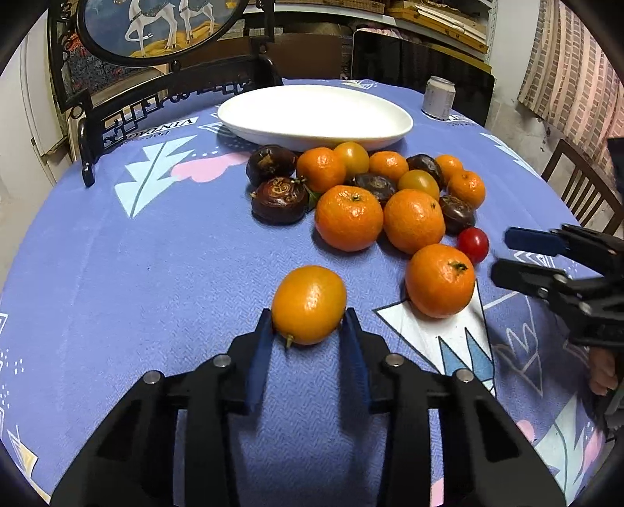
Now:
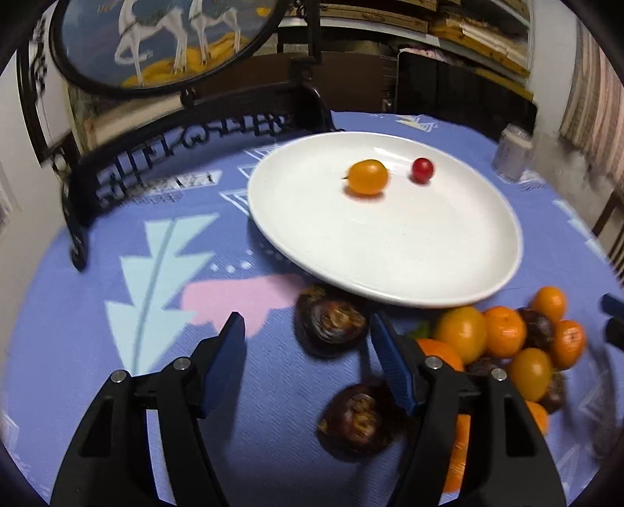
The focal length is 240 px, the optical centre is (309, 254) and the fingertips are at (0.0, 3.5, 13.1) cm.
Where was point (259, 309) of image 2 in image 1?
[222, 167]
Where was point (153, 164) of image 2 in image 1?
[148, 114]
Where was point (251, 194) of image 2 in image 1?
[220, 116]
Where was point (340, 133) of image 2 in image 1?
[284, 86]
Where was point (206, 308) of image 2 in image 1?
[187, 172]
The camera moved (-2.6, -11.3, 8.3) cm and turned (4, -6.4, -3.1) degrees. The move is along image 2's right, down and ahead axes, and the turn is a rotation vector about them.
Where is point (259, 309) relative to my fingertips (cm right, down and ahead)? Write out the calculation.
Match in image 1: (222, 167)
Lens distortion: too large to triangulate
Depth ~ 15.3 cm
Right of the camera = (x - centre x) * depth / focal length = (259 - 309) * 15.3 / 240 = -3.2 cm
Down from the camera = (y - centre y) * depth / focal length = (309 - 254) * 15.3 / 240 = 3.5 cm
From the fingertips = (right, down, depth) - fingertips = (-3.2, 3.5, 15.3) - (0.0, 3.5, 13.1) = (-3.2, 0.0, 2.2) cm
Would the fingertips close on that exact spot? no
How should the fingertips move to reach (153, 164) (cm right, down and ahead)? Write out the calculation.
Match in image 1: (148, 114)
Lens distortion: too large to triangulate
Depth ~ 24.0 cm
Right of the camera ~ -19.6 cm
Down from the camera ~ -11.4 cm
From the fingertips = (right, down, depth) - fingertips = (-19.6, -11.4, 24.0) - (0.0, 3.5, 13.1) = (-19.6, -14.9, 10.9) cm
Would the fingertips close on that exact spot? no
